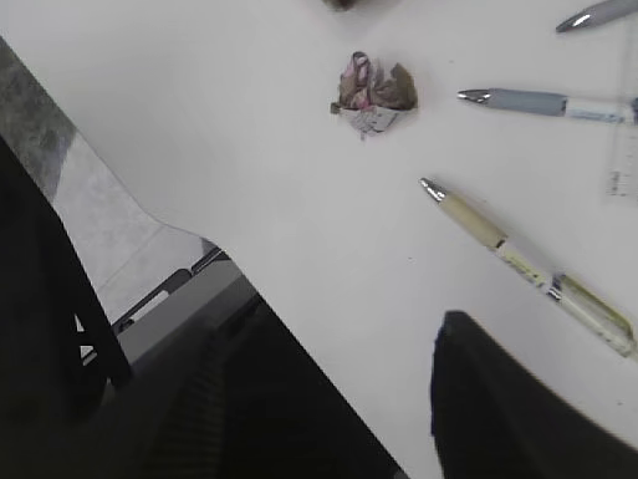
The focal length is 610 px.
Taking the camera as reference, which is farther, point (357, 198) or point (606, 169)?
point (357, 198)

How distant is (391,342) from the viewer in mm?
358

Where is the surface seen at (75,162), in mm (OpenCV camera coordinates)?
(-530, -169, 1337)

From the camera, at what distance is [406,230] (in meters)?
0.351

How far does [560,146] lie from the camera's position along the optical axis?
0.328 meters

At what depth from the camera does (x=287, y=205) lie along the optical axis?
36.9 cm

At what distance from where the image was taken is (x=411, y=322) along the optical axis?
0.354 meters

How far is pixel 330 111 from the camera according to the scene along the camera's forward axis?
1.174 ft

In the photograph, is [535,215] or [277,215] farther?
[277,215]

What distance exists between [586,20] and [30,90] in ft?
4.338

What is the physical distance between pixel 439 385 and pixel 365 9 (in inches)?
11.28

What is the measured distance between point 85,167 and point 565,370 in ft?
3.952

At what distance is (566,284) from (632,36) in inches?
5.28

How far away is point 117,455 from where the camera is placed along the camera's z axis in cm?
7.5

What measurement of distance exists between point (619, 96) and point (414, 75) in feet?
0.356

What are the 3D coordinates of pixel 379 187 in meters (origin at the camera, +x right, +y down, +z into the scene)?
(0.036, -0.031, 0.354)

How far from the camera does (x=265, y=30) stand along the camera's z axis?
0.366 metres

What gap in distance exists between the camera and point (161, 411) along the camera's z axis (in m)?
0.085

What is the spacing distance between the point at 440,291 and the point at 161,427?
0.281 metres

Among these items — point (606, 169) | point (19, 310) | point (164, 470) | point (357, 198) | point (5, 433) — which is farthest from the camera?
point (5, 433)

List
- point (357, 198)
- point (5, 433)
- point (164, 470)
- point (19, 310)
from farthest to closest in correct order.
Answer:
point (5, 433) → point (19, 310) → point (357, 198) → point (164, 470)

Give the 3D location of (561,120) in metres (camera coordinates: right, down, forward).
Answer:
(0.131, -0.065, 0.326)

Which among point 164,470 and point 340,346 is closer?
point 164,470
